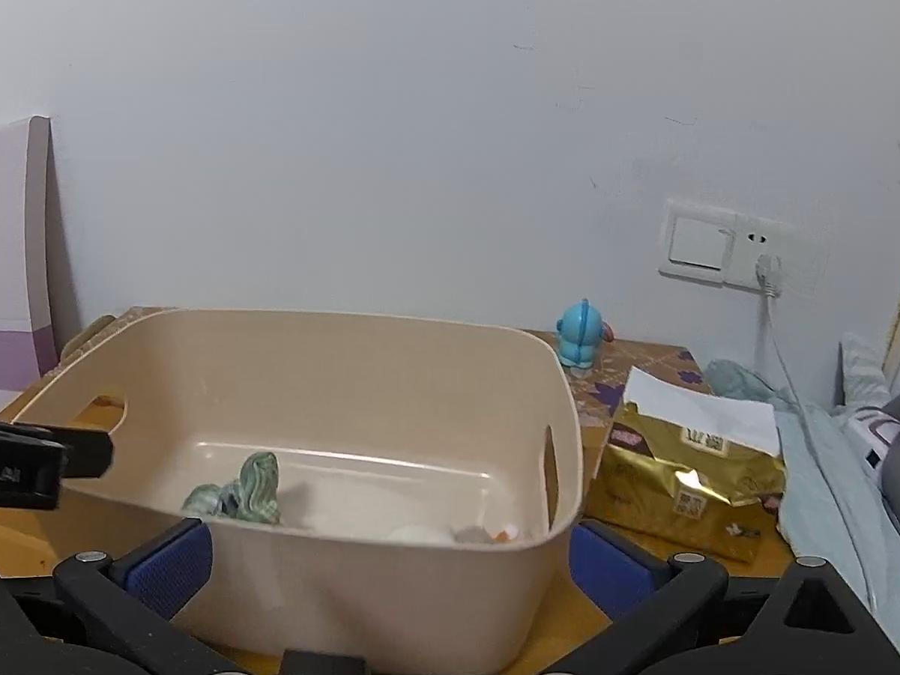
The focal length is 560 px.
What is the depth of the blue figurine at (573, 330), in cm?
58.3
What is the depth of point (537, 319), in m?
0.65
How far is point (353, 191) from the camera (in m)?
0.60
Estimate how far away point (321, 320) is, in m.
0.39
